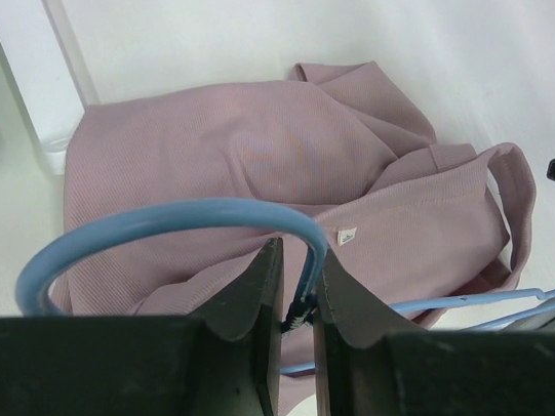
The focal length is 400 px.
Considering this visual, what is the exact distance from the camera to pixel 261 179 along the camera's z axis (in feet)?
0.81

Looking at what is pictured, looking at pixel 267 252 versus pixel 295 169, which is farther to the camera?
pixel 295 169

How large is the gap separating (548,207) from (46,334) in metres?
0.38

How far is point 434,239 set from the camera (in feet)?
0.84

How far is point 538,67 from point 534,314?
0.695ft

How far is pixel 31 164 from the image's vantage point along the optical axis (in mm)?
247

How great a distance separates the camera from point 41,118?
233 millimetres

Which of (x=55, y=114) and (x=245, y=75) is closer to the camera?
(x=55, y=114)

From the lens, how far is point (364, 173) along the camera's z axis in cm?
25.9

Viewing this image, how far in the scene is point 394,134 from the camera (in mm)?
275

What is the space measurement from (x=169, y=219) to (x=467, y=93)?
0.32 metres

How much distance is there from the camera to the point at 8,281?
0.24 metres

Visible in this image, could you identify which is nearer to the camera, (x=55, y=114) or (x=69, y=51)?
(x=55, y=114)

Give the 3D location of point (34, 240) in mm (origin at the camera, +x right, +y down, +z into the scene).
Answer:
(-144, 19, 243)

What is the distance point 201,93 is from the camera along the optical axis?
0.25 m

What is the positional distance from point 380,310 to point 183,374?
0.06 m

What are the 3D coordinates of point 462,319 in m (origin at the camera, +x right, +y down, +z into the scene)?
(0.138, 0.083, 0.294)

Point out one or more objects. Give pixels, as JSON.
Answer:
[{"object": "hanger", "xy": [166, 218]}]
